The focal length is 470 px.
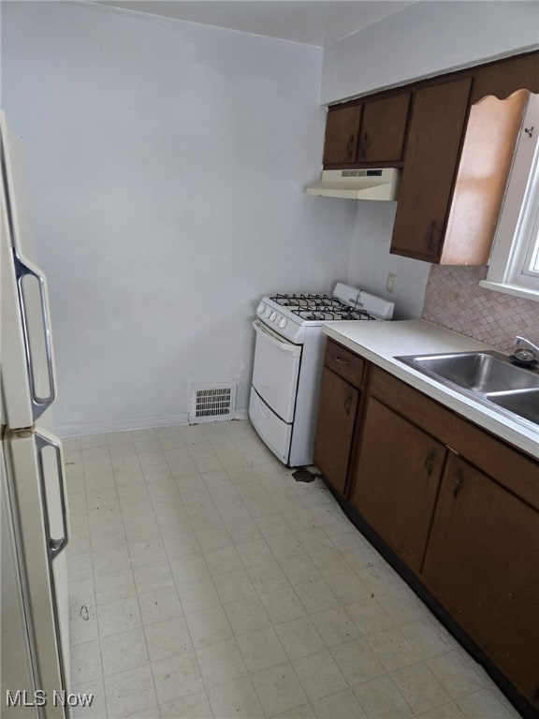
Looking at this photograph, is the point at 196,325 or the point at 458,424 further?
the point at 196,325

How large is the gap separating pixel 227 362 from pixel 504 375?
1.78m

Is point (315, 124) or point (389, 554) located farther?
point (315, 124)

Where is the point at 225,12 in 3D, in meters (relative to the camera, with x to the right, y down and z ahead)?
(-0.22, -1.75, 2.38)

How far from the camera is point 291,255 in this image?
10.4 feet

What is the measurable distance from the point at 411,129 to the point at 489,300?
2.91 feet

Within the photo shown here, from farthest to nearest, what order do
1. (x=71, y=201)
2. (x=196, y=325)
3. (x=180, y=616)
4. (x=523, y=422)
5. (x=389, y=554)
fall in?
(x=196, y=325) → (x=71, y=201) → (x=389, y=554) → (x=180, y=616) → (x=523, y=422)

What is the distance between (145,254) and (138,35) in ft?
3.72

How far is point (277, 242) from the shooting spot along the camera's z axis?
312cm

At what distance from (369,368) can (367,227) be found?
4.44 ft

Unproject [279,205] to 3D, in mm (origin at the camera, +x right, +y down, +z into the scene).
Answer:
(64, -996, 3047)

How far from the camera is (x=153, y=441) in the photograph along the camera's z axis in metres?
3.01

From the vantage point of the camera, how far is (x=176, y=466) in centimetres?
276

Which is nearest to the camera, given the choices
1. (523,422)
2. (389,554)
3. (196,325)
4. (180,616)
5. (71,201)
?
(523,422)

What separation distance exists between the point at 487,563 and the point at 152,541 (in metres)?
1.41

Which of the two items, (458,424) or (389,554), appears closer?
(458,424)

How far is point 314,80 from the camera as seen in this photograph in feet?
9.49

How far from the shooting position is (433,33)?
2.01m

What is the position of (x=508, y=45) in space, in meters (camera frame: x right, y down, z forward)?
(0.86, -1.13, 1.70)

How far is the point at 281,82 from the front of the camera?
283 cm

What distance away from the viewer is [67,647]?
1443 millimetres

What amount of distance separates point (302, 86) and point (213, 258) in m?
1.18

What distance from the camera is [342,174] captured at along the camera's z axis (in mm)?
2793
